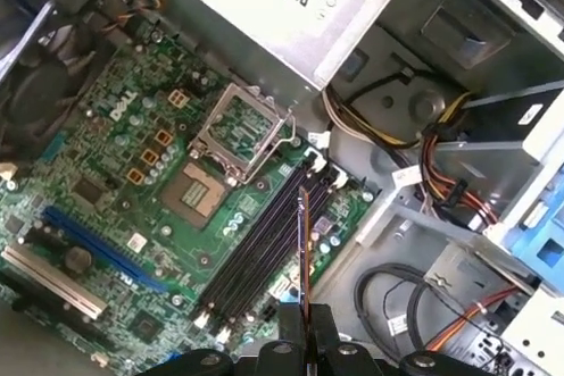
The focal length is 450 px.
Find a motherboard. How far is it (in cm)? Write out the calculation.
Pixel: (142, 241)
Opposite edges: (70, 343), (263, 98)
Size in the image = √((263 − 70)² + (343 − 98)²) = 312 px
Physical size ≈ 24.8 cm
Depth = focal length × physical size / size in the image = 450 × 24.8 / 312 = 35.8 cm
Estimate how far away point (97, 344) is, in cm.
36.1
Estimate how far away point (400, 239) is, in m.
0.378
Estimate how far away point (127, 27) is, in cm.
32.5
